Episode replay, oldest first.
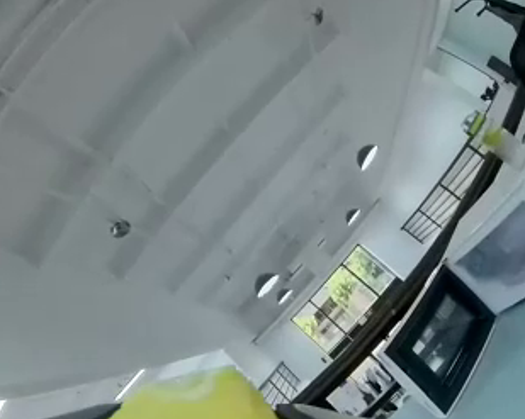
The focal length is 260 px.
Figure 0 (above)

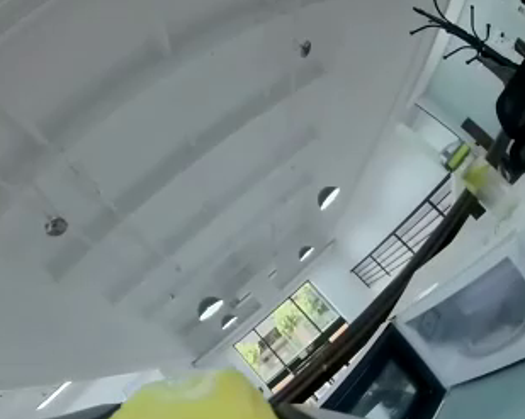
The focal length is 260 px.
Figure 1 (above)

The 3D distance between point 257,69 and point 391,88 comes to 2.21 meters.
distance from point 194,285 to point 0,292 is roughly 3.91 meters
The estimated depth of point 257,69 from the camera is 3.42 meters.
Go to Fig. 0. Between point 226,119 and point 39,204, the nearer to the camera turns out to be point 39,204.
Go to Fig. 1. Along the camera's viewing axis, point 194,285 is 5.34 meters out.
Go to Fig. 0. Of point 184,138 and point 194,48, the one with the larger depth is point 184,138.
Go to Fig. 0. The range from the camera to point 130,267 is 3.38 meters.
